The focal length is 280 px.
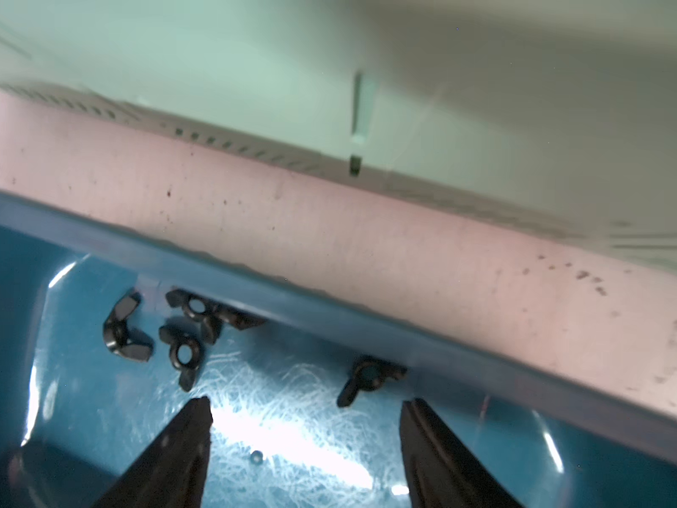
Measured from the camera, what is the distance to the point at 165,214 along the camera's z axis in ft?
0.37

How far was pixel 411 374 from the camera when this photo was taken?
113 mm

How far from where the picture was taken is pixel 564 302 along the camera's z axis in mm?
111

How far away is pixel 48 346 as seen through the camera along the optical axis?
0.388 ft

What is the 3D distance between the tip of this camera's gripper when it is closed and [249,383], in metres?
0.04

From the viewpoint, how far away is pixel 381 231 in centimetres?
11.1

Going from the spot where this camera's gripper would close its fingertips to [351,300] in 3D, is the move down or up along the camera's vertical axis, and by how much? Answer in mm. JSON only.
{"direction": "up", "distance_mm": 34}

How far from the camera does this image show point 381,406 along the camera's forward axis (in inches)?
4.49

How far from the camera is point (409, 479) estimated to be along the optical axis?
92mm

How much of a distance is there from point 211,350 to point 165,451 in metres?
0.05

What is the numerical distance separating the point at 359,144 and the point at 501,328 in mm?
87

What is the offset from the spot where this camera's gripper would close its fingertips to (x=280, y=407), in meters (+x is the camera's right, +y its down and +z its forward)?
(-0.016, 0.008, 0.021)

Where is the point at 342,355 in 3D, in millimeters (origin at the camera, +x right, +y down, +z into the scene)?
(1, 37, 113)

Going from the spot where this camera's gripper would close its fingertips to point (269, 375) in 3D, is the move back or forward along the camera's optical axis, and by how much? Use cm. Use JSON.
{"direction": "forward", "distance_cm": 2.0}

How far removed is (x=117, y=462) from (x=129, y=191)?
0.375 feet

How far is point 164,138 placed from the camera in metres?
0.11

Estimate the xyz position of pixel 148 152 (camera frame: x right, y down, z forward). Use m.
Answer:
(-0.080, -0.040, 0.113)

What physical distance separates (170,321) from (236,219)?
0.05 meters

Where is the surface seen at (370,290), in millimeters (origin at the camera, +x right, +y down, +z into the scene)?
(11, 13, 112)

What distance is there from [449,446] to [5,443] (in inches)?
7.50

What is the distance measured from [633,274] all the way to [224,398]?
0.16 meters

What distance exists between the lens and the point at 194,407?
82mm
